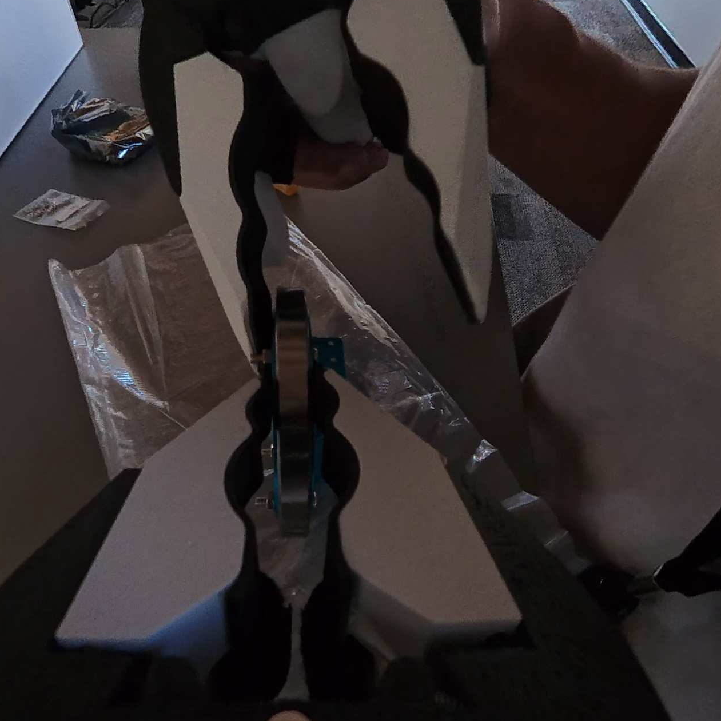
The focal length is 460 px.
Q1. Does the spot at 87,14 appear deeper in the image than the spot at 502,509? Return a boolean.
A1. true

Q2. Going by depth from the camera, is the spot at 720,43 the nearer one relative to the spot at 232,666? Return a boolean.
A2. false

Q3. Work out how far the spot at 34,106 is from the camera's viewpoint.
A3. That's 441 mm.

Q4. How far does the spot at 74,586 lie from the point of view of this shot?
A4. 61 mm.

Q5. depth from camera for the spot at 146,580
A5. Depth: 63 mm.

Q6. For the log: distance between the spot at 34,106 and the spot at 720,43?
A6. That's roughly 519 mm.

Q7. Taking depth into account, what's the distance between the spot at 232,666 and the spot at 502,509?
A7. Around 133 mm.

